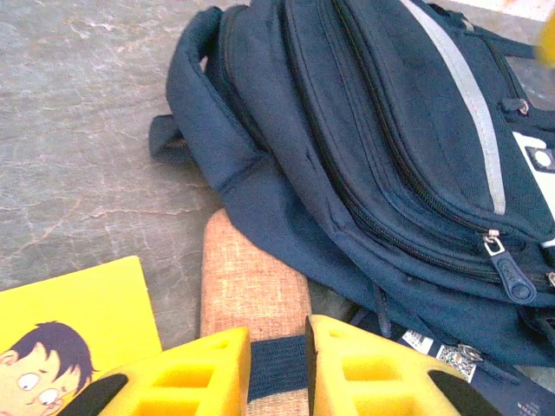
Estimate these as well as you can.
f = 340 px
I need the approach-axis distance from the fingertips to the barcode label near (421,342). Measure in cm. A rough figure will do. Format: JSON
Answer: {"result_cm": 9}
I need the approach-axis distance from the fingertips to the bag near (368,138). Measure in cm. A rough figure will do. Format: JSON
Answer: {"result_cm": 11}
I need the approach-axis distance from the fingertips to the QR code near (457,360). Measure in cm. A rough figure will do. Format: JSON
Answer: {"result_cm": 9}
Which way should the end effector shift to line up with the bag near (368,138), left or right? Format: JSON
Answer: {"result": "right"}
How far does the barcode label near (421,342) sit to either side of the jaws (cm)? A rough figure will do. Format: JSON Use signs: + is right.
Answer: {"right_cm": 9}
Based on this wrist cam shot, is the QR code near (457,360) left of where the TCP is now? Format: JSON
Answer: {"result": false}
